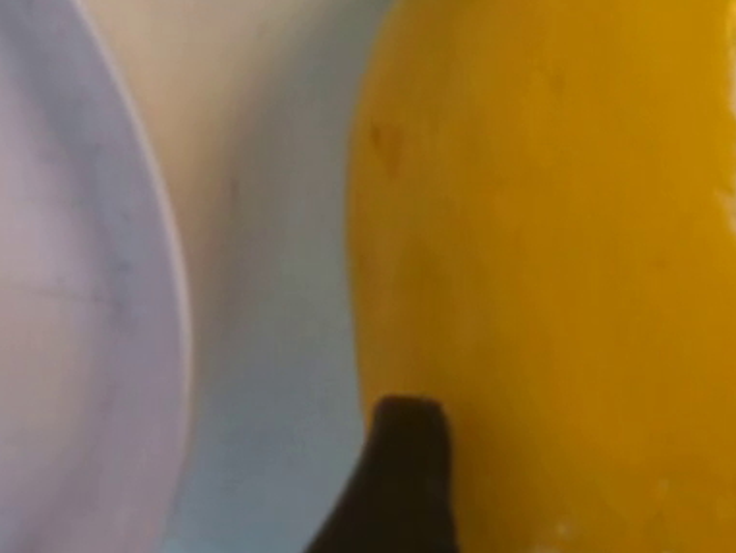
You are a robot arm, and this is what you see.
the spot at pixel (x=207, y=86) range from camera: 15.4 centimeters
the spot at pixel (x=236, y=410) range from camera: 17.4 centimeters
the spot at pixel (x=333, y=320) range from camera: 16.8 centimeters
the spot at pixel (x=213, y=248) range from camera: 16.4 centimeters
